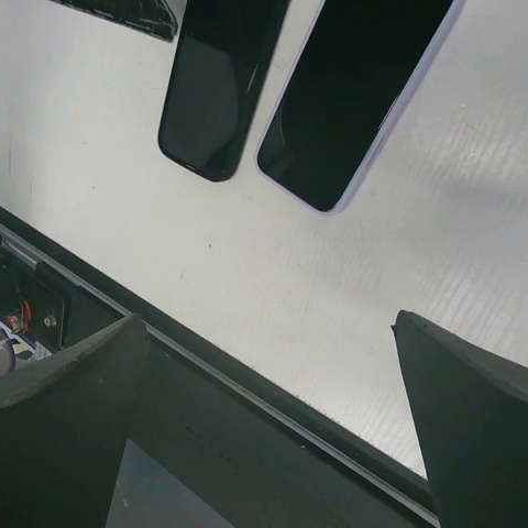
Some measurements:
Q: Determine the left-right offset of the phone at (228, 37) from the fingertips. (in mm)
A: left by 31 mm
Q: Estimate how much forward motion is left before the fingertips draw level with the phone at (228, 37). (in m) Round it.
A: 0.23 m
